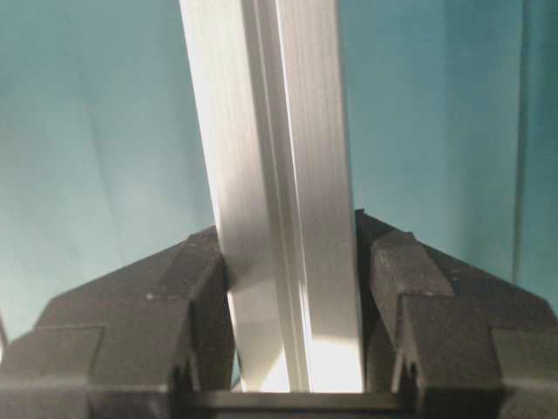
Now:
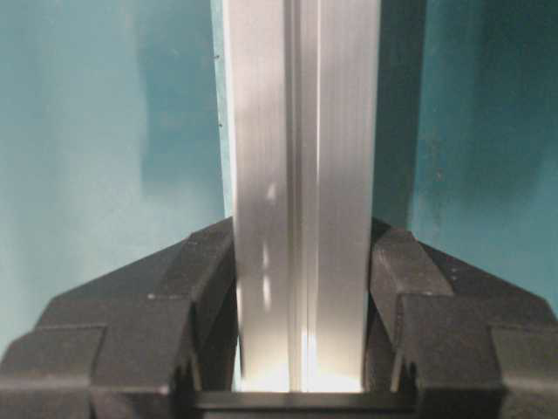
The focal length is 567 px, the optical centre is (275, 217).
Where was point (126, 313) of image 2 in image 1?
on the gripper
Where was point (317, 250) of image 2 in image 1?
moved
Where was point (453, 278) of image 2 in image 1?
on the gripper
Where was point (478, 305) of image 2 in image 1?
on the gripper
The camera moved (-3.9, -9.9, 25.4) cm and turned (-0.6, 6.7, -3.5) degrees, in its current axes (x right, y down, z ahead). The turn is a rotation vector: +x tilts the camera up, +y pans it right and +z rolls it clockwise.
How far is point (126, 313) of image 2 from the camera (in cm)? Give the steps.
In image 1: it moves with the camera, so can't triangulate
Estimated depth ~ 8.5 cm
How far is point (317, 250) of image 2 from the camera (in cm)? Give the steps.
In image 1: it moved, so can't triangulate
Estimated depth ~ 12.1 cm
